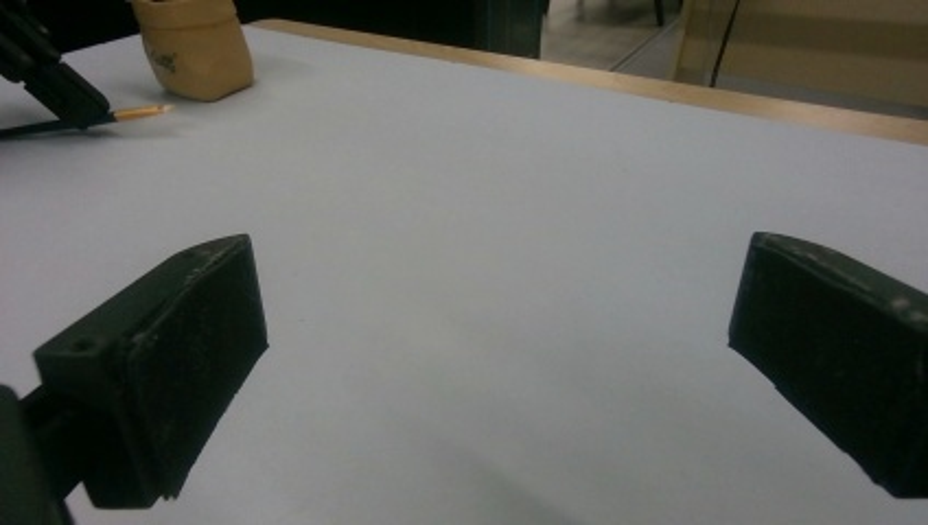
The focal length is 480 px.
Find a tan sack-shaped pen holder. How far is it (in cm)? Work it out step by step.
Location: (195, 42)
Edges: (147, 57), (242, 30)
Size in pixels = sqrt((242 - 147)^2 + (57 - 30)^2) = 99 px
True size ≈ 7.9 cm
Distance = focal length * true size / size in pixels = 480 * 7.9 / 99 = 38.3 cm
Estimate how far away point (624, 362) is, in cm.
18.1
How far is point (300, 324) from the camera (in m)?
0.204
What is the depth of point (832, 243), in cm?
22.6
